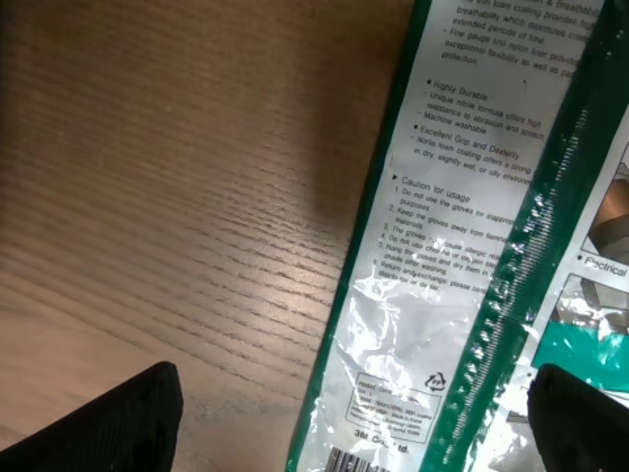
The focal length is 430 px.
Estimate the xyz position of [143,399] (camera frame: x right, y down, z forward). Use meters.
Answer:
(-0.034, 0.032, 0.087)

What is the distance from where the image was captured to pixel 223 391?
0.637 feet

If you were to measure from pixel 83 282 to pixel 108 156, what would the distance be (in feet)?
0.186

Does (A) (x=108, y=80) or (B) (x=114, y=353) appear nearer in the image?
(A) (x=108, y=80)

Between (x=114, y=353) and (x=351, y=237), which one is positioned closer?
(x=351, y=237)

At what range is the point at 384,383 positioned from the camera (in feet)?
0.563

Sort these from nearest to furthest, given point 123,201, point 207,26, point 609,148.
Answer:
point 609,148, point 207,26, point 123,201

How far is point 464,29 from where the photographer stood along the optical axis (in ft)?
0.472

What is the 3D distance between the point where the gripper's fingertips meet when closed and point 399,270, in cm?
7.4

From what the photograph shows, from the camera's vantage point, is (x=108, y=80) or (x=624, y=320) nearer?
(x=624, y=320)

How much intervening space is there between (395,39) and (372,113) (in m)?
0.026

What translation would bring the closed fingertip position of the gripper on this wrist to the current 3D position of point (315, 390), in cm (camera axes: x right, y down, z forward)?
(-0.7, 3.3, 9.0)

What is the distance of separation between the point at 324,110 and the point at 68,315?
144 millimetres

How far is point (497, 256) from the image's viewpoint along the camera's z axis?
5.93 inches

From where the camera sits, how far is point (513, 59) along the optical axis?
0.469 ft

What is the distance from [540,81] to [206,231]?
138 millimetres

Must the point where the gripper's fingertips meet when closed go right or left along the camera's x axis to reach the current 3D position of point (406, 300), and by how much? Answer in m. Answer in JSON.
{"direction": "right", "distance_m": 0.028}

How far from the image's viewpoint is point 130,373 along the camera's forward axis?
7.86 inches

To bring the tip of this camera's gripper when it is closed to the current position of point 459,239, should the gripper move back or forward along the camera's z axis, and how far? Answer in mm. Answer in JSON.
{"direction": "forward", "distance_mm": 57}

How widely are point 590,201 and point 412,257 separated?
0.215ft

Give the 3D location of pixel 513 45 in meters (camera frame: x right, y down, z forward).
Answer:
(0.069, -0.067, 0.142)

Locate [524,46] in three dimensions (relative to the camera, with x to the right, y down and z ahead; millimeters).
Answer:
(73, -66, 141)

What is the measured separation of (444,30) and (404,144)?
0.136 feet

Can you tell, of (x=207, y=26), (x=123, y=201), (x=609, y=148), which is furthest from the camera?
(x=123, y=201)

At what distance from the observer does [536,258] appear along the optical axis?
5.83 inches

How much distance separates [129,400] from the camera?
83 millimetres

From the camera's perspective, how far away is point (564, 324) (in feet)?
0.490
